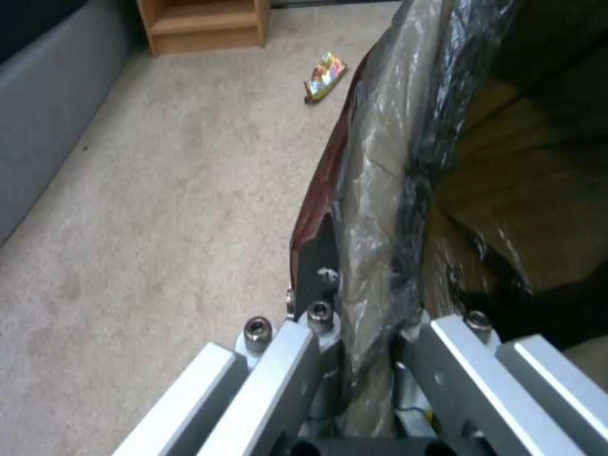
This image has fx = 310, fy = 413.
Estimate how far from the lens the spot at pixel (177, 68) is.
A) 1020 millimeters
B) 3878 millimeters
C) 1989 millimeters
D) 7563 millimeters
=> A)
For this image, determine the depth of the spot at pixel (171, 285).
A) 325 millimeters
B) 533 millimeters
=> B)
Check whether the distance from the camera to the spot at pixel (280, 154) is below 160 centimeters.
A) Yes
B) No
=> A)
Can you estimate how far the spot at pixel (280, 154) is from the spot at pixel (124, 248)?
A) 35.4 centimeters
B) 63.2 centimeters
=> A)
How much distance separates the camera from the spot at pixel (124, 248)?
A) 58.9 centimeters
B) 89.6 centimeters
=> A)
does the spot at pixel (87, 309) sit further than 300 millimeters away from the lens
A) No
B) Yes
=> B)
